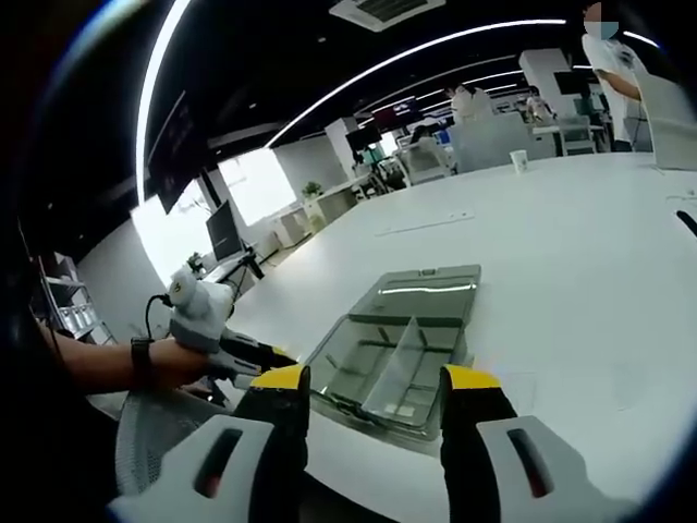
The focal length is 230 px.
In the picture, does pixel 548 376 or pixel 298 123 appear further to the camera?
pixel 298 123

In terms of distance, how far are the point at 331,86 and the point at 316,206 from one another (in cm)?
241.0

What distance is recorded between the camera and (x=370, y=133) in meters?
3.637

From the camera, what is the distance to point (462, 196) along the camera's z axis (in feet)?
2.265

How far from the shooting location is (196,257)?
2251 millimetres

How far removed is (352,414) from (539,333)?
0.700ft

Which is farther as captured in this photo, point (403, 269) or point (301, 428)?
point (403, 269)

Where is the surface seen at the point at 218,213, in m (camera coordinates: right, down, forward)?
(-0.668, -0.231, 0.861)

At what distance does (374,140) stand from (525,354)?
13.853 ft

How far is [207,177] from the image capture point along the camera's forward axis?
2.718ft

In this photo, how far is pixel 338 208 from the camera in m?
4.293

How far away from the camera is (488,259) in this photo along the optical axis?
345 millimetres

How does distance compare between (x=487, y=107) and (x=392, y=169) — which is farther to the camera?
(x=392, y=169)

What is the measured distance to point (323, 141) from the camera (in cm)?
593.4

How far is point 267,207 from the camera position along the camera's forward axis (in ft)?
15.773

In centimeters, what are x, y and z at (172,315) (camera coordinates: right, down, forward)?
(-20.7, 5.5, 17.5)

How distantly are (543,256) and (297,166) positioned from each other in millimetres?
6033
